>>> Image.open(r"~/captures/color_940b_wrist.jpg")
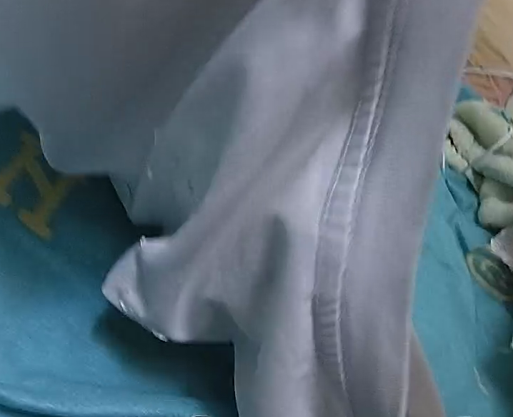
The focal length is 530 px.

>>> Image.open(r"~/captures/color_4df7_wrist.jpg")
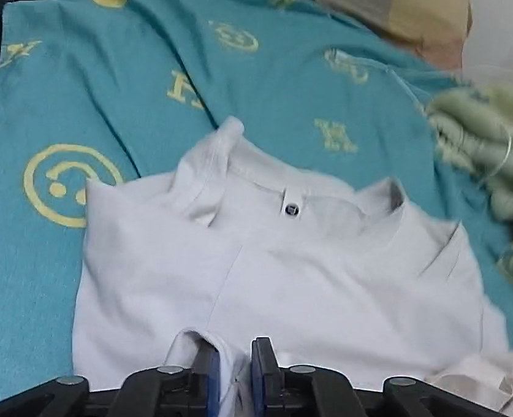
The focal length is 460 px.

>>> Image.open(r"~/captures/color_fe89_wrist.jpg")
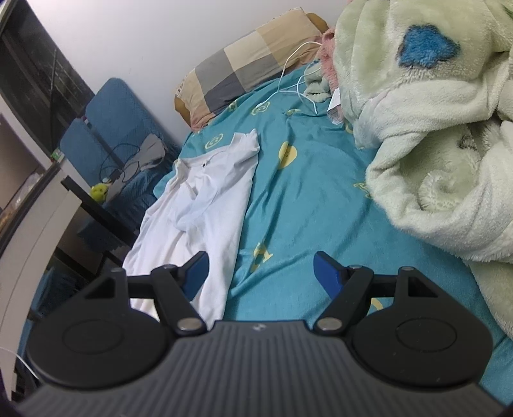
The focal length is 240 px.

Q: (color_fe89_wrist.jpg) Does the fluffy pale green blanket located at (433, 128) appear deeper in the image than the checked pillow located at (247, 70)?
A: No.
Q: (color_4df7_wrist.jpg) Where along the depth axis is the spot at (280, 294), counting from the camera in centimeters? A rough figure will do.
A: 23 centimeters.
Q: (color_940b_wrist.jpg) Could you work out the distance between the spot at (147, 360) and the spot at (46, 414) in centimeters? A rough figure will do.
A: 6 centimeters.
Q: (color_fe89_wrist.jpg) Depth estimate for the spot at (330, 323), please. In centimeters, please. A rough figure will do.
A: 6 centimeters.
